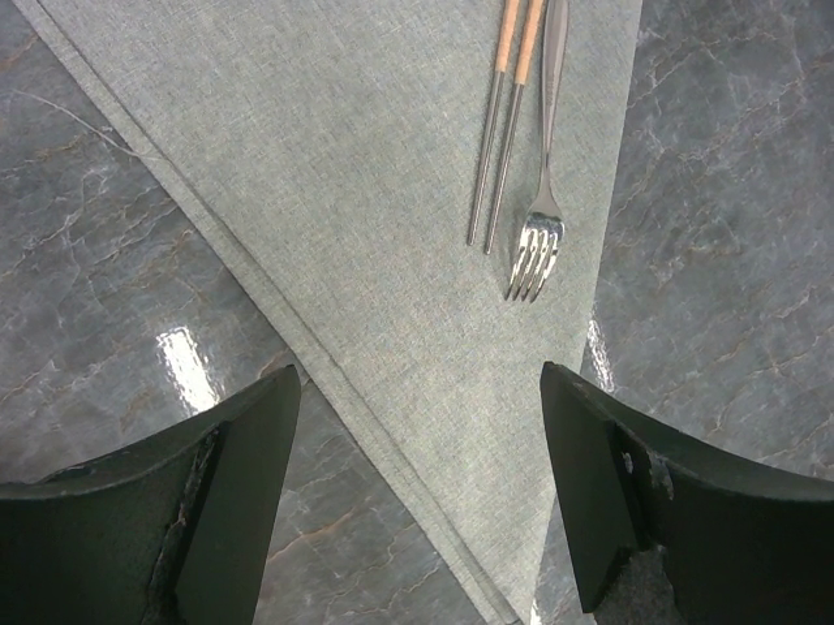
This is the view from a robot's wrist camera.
Operator: L/R offset to the cloth seen at <310, 130> from the tips?
Robot: 6 centimetres left
Operator: Would the hand remain short of the cloth seen at <310, 130> following a 10 centimetres forward move along its axis? (Y/N)
Robot: Y
